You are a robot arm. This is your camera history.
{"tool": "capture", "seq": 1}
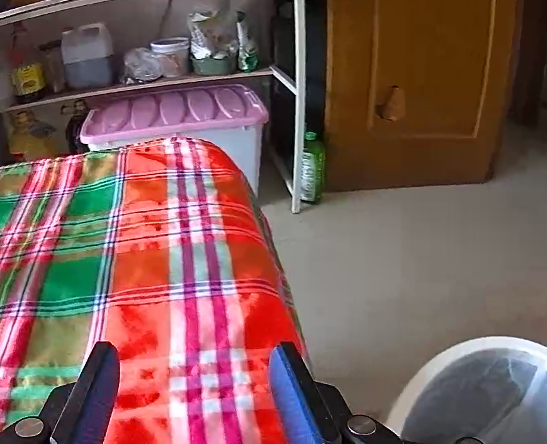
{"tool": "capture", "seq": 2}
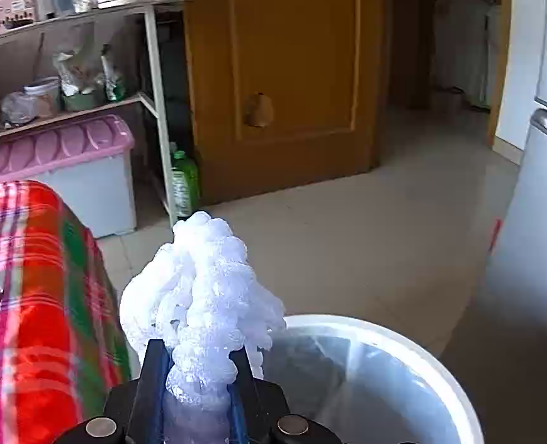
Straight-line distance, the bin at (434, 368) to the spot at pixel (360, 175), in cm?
142.6
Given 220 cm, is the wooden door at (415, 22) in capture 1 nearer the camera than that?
yes
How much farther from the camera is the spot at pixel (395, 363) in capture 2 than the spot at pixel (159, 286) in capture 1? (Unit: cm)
5.6
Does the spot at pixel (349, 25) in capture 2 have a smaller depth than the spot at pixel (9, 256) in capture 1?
no
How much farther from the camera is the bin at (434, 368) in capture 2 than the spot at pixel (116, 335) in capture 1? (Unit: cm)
6.8
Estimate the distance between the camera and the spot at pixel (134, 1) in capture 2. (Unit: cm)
81.0
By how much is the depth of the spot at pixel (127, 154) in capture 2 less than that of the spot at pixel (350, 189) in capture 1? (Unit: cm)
30.1
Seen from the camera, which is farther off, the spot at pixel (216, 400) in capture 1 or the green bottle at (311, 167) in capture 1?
green bottle at (311, 167) in capture 1
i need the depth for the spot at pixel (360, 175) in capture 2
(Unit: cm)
164.5
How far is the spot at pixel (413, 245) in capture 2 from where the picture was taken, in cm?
125.9
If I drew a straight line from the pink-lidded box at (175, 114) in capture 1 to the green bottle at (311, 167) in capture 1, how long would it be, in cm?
43.4
